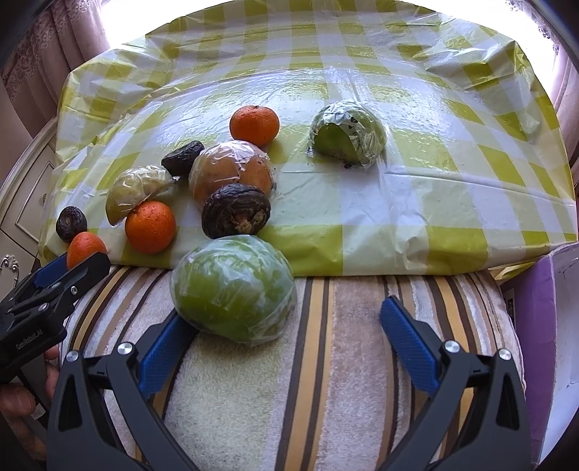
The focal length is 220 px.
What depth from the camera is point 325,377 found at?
7.9 centimetres

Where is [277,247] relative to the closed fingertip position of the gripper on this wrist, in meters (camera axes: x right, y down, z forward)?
(-0.008, -0.031, 0.003)

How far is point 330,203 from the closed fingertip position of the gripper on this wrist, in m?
0.066

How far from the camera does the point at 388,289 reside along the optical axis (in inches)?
4.54

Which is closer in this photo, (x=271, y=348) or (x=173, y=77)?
(x=271, y=348)

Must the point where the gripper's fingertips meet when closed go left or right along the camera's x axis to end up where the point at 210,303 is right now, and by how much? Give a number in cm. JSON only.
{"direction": "left", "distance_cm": 3.1}

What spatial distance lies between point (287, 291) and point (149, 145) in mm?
254

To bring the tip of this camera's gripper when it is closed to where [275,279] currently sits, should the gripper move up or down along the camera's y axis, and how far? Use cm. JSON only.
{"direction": "up", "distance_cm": 2.0}

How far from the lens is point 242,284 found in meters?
0.081

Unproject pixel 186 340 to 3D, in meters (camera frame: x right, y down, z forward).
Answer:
(-0.050, 0.049, 0.091)

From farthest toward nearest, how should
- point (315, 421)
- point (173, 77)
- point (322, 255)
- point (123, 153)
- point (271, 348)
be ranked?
point (173, 77)
point (123, 153)
point (322, 255)
point (271, 348)
point (315, 421)

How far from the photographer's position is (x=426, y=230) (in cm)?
12.4

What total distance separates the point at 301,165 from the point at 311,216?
47 millimetres

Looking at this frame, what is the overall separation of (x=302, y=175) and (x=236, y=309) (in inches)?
4.37

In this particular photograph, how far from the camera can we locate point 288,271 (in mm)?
99

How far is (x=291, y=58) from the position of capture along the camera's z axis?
31.8 cm

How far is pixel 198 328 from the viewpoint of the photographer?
8.5 cm

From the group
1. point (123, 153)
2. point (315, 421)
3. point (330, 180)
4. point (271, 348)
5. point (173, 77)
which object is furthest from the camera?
point (173, 77)

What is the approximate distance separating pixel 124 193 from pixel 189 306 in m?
0.094

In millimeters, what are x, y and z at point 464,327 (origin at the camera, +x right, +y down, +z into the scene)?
(101, 51, 92)

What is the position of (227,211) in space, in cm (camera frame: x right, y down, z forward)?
(-3.1, -1.4, 11.0)

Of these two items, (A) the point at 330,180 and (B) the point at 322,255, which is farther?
(A) the point at 330,180

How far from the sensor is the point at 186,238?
0.472ft

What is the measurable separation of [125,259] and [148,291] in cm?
5.0

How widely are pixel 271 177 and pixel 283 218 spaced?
3.2 centimetres

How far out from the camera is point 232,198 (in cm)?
10.9

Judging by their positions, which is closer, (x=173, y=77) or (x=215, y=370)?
(x=215, y=370)
